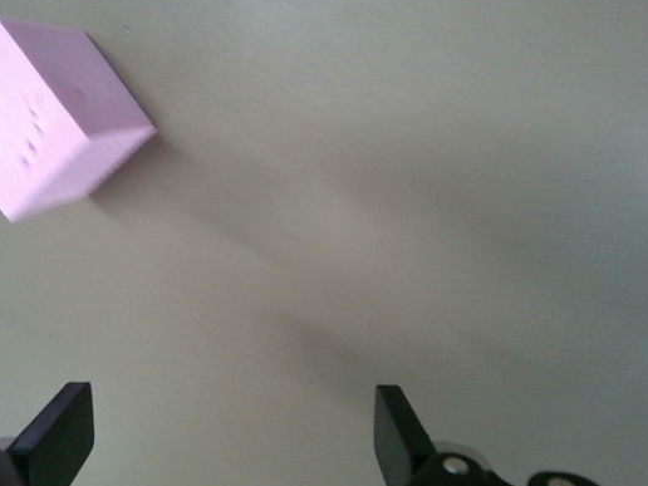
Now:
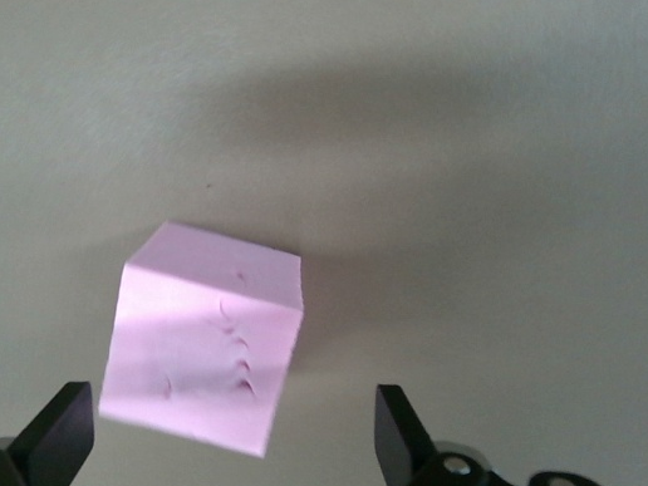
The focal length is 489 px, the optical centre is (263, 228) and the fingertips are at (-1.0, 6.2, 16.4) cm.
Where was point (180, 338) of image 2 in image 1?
[2, 96]
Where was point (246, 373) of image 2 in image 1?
[31, 155]
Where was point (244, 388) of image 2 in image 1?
[23, 164]
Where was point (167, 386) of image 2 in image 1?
out of view
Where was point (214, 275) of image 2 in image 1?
[58, 76]
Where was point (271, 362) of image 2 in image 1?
[48, 158]
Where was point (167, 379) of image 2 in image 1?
out of view
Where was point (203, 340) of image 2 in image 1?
[15, 109]
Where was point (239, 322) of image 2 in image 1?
[43, 113]
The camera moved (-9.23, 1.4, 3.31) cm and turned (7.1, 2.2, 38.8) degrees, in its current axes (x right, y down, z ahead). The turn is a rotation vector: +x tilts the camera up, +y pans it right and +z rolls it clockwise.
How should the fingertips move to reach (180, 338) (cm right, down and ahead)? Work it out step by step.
In image 1: (2, 96)
Lens distortion: small
Corrected for the turn = (2, 96) rotated by (-7.1, -2.2, -38.8) degrees = (-27, 353)
Parallax in x = -27 - 180 = -207 px
Pixels from centre = -27 - 263 = -290 px
Depth = (focal length * move right - pixels from centre * move ahead) / parallax = (489 * (-9.23) - (-290) * 3.31) / (-207) = (-4513.47 - (-959.9)) / (-207) = -3553.57 / (-207) = 17.2 cm
Right of the camera = (x - centre x) * depth / focal length = (180 - 263) * 17.2 / 489 = -2.9 cm
Down from the camera = (y - centre y) * depth / focal length = (338 - 228) * 17.2 / 489 = 3.9 cm
From the fingertips = (right, down, depth) - fingertips = (-2.9, 3.9, 17.2) - (-1.0, 6.2, 16.4) = (-1.9, -2.3, 0.8) cm
If I closed now, would that point be between the fingertips? no
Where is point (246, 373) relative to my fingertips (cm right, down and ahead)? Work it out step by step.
In image 1: (31, 155)
Lens distortion: small
Corrected for the turn = (31, 155) rotated by (-7.1, -2.2, -38.8) degrees = (32, 383)
Parallax in x = 32 - 246 = -214 px
Pixels from centre = 32 - 263 = -231 px
Depth = (focal length * move right - pixels from centre * move ahead) / parallax = (489 * (-9.23) - (-231) * 3.31) / (-214) = (-4513.47 - (-764.61)) / (-214) = -3748.86 / (-214) = 17.5 cm
Right of the camera = (x - centre x) * depth / focal length = (246 - 263) * 17.5 / 489 = -0.6 cm
Down from the camera = (y - centre y) * depth / focal length = (373 - 228) * 17.5 / 489 = 5.2 cm
From the fingertips = (right, down, depth) - fingertips = (-0.6, 5.2, 17.5) - (-1.0, 6.2, 16.4) = (0.4, -1.0, 1.1) cm
If I closed now, would that point be between the fingertips? maybe
